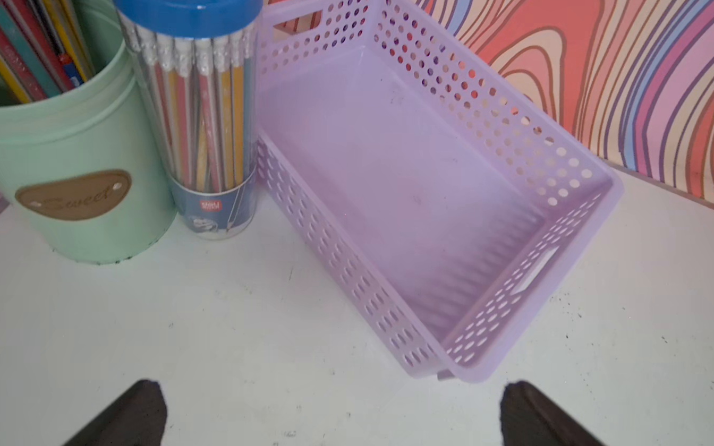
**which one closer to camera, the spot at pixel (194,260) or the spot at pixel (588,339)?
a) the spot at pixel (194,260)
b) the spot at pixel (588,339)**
a

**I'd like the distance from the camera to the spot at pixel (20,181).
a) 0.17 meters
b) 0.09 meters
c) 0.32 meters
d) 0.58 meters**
a

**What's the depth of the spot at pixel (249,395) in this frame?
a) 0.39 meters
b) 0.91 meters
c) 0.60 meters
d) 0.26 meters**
d

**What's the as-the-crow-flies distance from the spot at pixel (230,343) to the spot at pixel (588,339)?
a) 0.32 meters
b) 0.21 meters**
a

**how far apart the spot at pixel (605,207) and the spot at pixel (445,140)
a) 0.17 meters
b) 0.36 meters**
a

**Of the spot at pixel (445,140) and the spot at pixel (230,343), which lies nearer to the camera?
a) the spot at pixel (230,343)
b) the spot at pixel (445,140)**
a

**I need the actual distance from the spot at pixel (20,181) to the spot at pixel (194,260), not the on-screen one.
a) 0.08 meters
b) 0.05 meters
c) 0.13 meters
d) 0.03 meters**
c

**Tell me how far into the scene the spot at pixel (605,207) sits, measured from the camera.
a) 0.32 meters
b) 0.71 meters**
a

